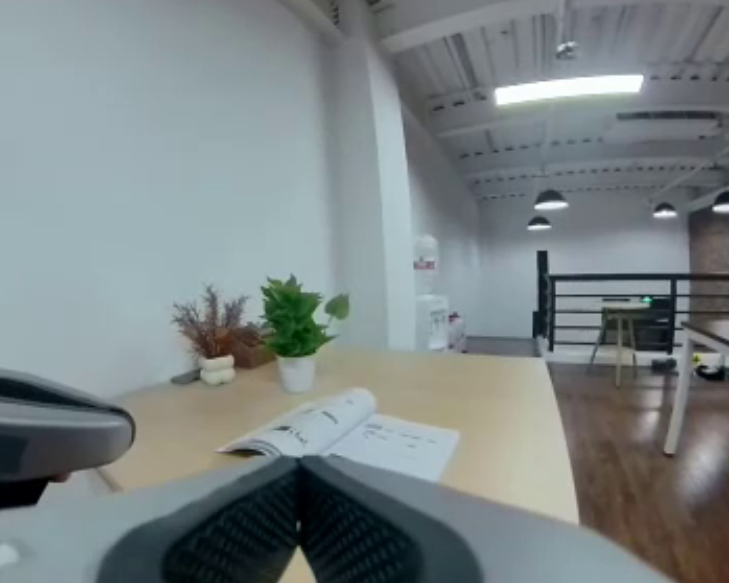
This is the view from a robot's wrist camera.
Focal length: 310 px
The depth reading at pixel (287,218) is 1419 mm.
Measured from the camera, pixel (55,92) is 513 mm away.
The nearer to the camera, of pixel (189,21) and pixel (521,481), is pixel (521,481).
